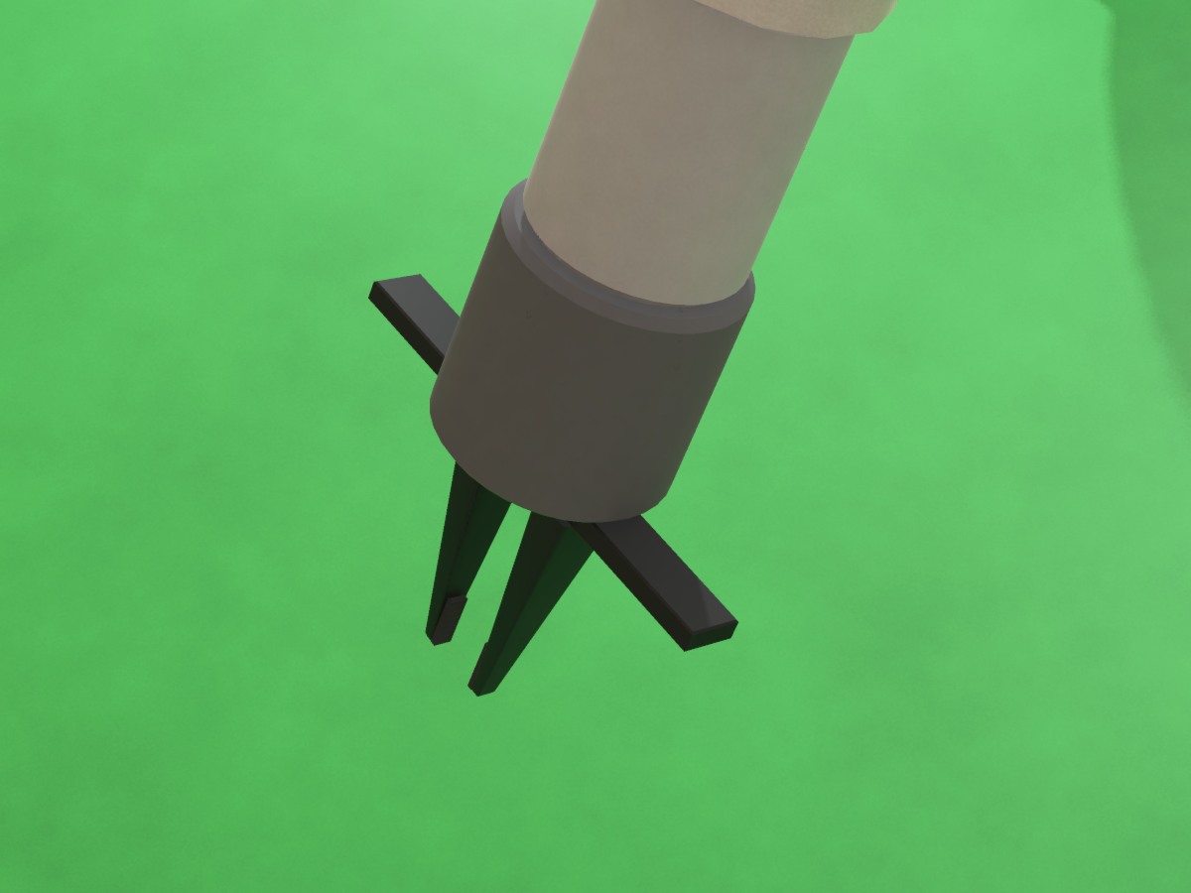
The spot at pixel (x=1180, y=222) closer than 50 inches to the lens?
Options: No | Yes
-> Yes
Please report the distance between the lens and the spot at pixel (x=560, y=73).
Options: 40.6 inches | 135.5 inches | 74.2 inches
-> 40.6 inches
Which would the camera see as farther away: the spot at pixel (x=1101, y=821) or the spot at pixel (x=758, y=121)?
Options: the spot at pixel (x=1101, y=821) | the spot at pixel (x=758, y=121)
-> the spot at pixel (x=1101, y=821)
